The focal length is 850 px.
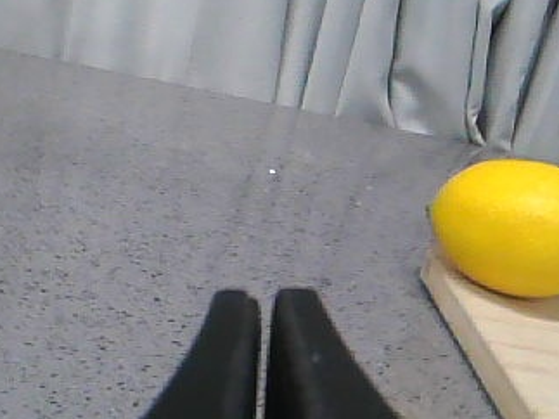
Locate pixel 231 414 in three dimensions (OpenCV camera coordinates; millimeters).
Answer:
(-5, 20, 86)

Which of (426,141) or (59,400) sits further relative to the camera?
(426,141)

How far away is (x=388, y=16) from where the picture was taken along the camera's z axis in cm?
76.8

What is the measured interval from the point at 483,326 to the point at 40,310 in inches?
7.69

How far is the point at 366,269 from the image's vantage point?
47.8 centimetres

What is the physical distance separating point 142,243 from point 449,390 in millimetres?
167

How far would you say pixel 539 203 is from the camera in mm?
408

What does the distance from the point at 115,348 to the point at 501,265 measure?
18.8 cm

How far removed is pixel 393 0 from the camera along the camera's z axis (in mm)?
765

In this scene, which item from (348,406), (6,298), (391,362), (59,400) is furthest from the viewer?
(391,362)

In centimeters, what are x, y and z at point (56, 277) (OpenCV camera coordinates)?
(-10.0, 3.0, 38.8)

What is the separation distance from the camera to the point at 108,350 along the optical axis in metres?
0.344

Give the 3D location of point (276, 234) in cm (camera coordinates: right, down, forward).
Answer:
(-0.2, 1.4, 49.6)

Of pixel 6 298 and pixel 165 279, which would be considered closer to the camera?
pixel 6 298

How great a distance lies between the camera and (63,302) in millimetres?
370

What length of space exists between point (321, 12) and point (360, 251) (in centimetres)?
34.2

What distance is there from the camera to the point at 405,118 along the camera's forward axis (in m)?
0.821

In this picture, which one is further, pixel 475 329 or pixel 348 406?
pixel 475 329

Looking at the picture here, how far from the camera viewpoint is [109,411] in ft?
1.013

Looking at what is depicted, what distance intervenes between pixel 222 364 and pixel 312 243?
1.315 feet

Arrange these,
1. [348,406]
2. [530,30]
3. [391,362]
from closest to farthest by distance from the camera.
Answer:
[348,406], [391,362], [530,30]

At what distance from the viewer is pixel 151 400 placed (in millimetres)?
321

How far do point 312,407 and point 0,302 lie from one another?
29.6cm
